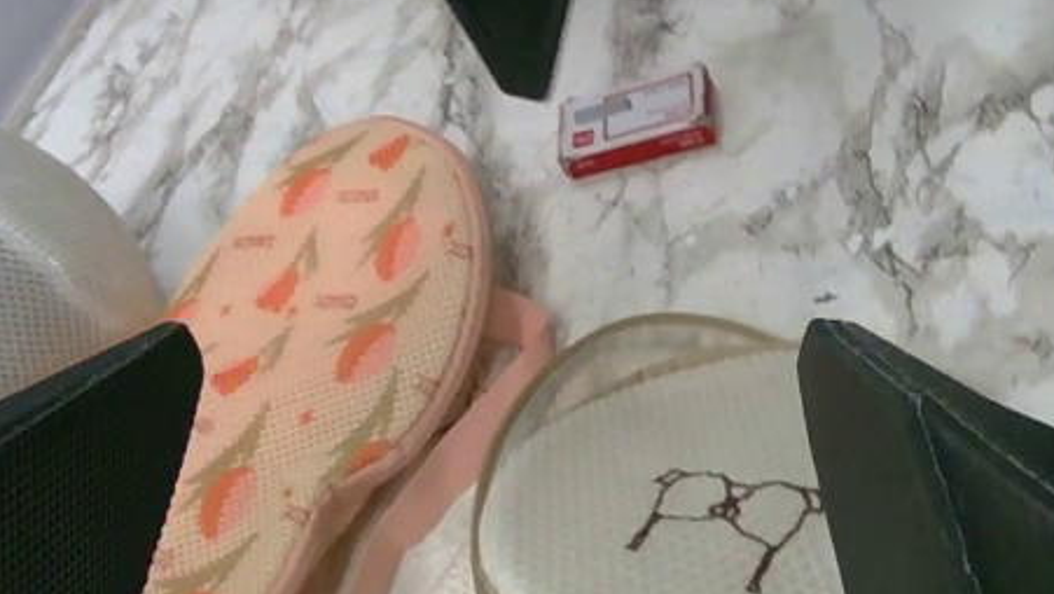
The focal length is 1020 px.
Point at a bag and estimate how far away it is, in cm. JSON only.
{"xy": [342, 305], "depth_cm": 41.8}
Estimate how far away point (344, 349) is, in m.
0.402
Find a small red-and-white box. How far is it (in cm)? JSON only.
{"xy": [650, 122], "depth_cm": 44.5}
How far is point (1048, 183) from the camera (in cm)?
36.3
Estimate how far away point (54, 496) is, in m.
0.104
